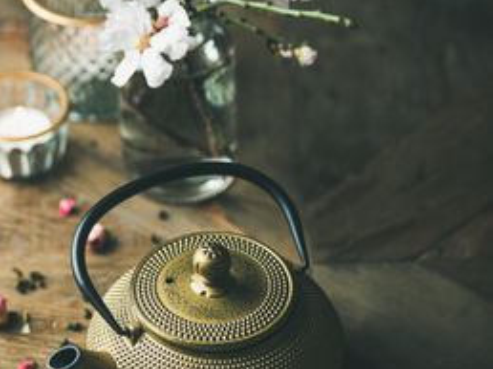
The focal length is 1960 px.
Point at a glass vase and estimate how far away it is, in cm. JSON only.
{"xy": [184, 117], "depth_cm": 127.3}
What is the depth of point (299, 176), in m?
1.314
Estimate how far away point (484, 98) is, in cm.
137.6
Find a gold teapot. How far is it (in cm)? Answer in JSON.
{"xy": [205, 325], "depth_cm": 109.9}
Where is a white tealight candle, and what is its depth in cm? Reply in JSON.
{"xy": [20, 123], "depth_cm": 131.0}
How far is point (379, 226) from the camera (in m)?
1.276
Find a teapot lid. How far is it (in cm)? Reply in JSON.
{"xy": [213, 291], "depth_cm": 111.0}
